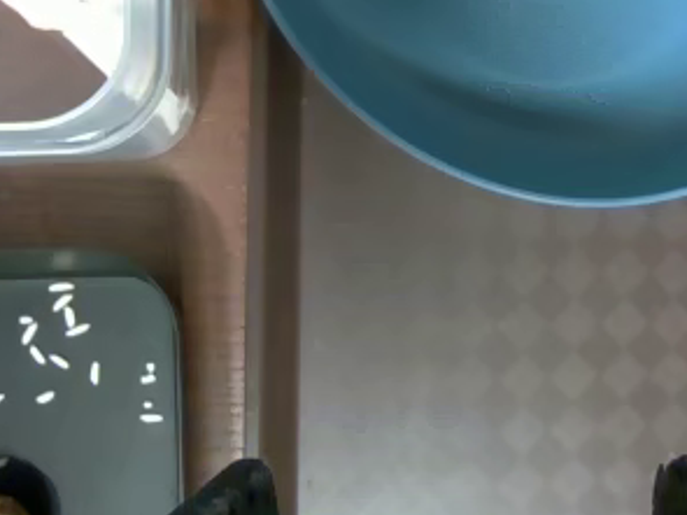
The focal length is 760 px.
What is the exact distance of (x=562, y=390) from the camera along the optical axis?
0.248 meters

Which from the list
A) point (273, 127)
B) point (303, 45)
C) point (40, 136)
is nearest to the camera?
point (40, 136)

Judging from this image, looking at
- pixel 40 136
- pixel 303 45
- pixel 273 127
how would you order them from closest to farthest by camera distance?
pixel 40 136, pixel 303 45, pixel 273 127

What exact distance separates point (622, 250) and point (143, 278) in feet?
0.511

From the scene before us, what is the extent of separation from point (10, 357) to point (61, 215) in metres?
0.045

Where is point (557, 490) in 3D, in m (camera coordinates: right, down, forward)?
(0.072, 0.078, 0.248)

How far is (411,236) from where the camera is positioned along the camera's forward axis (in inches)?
9.71

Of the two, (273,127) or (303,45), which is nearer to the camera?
(303,45)

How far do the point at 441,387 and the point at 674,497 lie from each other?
0.164 metres

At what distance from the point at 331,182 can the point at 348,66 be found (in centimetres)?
4.0

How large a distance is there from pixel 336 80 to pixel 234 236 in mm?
67

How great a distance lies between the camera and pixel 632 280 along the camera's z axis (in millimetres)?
247

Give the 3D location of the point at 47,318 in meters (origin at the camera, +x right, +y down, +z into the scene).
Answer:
(-0.088, 0.018, 0.247)

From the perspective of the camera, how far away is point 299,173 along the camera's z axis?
246 millimetres

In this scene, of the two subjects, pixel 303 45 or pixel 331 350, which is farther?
pixel 331 350

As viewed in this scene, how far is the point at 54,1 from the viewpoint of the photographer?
22.7 cm

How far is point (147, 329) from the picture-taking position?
0.812 ft

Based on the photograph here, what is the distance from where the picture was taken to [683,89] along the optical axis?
0.243 m

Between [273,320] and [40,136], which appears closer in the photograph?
[40,136]

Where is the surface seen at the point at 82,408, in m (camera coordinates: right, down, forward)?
(-0.078, 0.046, 0.248)

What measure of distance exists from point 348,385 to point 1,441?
4.10 inches

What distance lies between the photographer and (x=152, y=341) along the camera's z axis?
0.812 ft

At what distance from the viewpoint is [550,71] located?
0.246 meters
